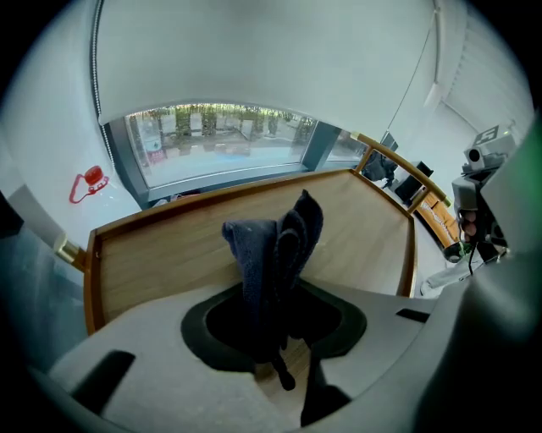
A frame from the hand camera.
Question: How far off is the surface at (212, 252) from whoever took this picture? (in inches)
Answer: Estimated at 5.0 in.

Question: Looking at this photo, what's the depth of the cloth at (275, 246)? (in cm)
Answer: 7.9 cm from the camera.

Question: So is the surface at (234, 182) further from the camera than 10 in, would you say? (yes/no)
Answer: yes

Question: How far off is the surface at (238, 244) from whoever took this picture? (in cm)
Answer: 8.3 cm or so.

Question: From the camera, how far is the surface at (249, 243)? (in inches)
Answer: It's 3.2 in away.

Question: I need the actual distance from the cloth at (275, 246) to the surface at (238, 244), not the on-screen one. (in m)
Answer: I'd say 0.025 m.

